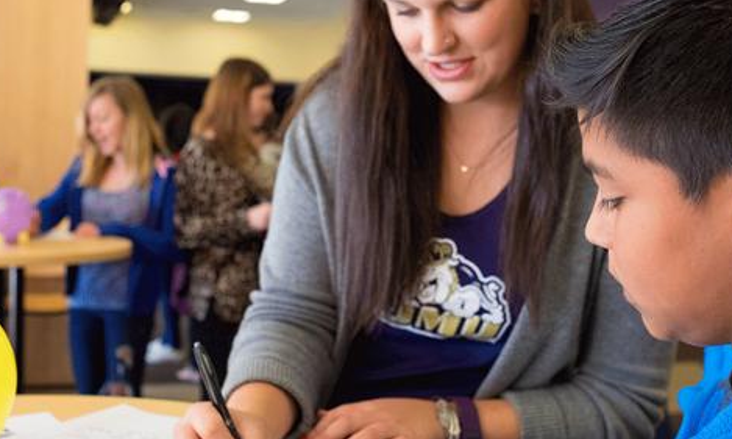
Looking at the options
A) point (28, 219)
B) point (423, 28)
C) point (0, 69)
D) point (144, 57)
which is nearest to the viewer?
point (423, 28)

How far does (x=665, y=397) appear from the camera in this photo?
4.16ft

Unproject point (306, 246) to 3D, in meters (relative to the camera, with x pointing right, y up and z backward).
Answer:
(-0.08, -0.03, -1.29)

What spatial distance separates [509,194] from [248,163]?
2.41 metres

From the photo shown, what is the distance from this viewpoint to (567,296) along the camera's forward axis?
120 cm

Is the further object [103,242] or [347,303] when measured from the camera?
[103,242]

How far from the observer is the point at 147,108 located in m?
3.86

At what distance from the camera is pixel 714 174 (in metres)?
0.66

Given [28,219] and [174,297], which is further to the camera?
[174,297]

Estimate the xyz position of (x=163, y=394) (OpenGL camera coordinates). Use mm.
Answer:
(-897, -773, -4424)

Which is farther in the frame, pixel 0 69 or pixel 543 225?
pixel 0 69

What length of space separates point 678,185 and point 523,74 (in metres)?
0.62

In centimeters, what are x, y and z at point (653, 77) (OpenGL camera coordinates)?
(20, 10, -68)

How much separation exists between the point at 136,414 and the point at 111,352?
253cm

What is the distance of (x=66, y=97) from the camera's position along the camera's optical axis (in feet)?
16.2

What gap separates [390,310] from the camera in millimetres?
1241

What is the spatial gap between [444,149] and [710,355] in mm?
464

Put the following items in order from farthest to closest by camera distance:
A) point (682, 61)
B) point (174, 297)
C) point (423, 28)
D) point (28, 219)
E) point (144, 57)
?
point (144, 57) → point (174, 297) → point (28, 219) → point (423, 28) → point (682, 61)

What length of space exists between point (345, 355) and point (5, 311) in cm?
357

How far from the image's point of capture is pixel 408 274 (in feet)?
4.05

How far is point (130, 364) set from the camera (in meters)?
3.55

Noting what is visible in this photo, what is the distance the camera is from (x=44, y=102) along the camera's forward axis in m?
4.91

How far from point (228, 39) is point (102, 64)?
1.69 meters
